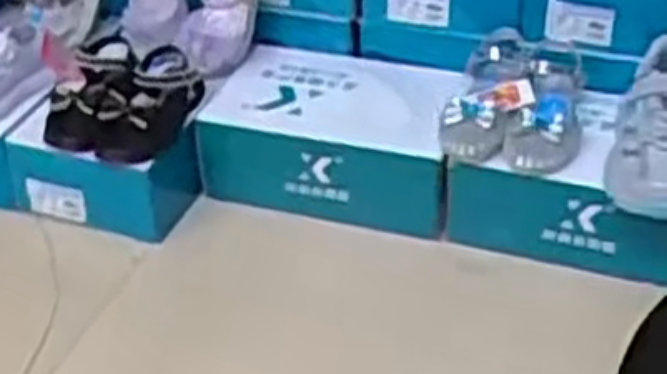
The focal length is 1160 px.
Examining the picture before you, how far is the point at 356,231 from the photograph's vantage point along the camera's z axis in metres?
1.432

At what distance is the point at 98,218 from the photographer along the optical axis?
1.518 meters

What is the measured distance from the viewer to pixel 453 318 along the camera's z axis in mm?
1389

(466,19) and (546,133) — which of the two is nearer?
(546,133)

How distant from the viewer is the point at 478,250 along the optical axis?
1.358 m

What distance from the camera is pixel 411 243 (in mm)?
1405

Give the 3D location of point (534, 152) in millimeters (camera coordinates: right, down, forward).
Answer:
(226, -39, 1303)

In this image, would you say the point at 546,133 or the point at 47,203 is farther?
the point at 47,203

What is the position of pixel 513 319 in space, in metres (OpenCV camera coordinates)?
(0.210, 0.155, 1.368)

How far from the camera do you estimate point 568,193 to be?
4.294 ft

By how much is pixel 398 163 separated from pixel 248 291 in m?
0.247

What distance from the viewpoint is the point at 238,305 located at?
1.443 metres

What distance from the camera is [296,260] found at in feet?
4.618

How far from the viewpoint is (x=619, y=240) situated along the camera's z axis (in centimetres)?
129.0

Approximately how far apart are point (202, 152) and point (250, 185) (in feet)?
0.251

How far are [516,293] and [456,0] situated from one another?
394mm

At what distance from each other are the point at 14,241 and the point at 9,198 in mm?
123

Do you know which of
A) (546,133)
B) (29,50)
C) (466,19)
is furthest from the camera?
(29,50)

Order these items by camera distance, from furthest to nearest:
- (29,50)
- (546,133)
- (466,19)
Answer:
1. (29,50)
2. (466,19)
3. (546,133)

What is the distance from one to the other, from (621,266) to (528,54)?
295 mm

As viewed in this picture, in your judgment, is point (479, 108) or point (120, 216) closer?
point (479, 108)

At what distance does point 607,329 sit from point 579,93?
0.919 feet

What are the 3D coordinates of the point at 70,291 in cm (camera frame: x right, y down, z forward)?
(-32.7, 13.0, 145.4)
